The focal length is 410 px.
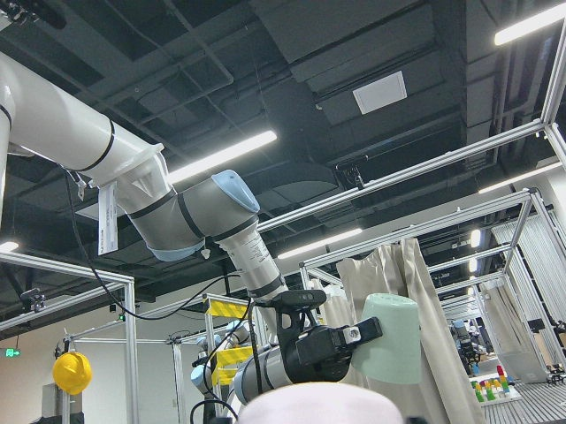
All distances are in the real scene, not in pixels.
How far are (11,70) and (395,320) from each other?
0.639 metres

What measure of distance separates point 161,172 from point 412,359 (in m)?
0.632

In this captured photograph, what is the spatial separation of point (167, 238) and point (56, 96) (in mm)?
339

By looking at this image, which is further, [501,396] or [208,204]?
[501,396]

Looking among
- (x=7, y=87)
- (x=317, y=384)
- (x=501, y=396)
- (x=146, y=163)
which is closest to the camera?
(x=317, y=384)

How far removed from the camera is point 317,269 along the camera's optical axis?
2.384 m

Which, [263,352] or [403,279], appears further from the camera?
[403,279]

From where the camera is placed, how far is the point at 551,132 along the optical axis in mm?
1304

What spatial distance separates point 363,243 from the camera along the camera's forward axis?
2.075m

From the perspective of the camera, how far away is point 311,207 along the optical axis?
1.581 metres

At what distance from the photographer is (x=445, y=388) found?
1.684m

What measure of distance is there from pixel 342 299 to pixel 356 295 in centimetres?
29.8

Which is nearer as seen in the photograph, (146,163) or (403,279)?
(146,163)

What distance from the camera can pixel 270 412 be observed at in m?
0.166

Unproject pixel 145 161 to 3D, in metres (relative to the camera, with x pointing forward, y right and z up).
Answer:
(0.823, -0.279, 0.100)

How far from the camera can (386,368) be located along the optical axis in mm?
428

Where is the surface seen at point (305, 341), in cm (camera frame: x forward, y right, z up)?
(47.3, 2.5, -15.1)

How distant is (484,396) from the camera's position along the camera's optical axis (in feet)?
8.052

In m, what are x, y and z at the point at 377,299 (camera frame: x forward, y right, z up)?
(0.458, 0.104, -0.100)

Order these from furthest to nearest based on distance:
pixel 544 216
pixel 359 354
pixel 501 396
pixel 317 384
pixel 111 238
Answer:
pixel 501 396 > pixel 544 216 > pixel 111 238 > pixel 359 354 > pixel 317 384

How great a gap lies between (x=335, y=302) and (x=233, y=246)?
5.153 ft

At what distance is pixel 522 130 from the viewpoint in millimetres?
1328

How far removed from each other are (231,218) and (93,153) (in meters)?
0.288
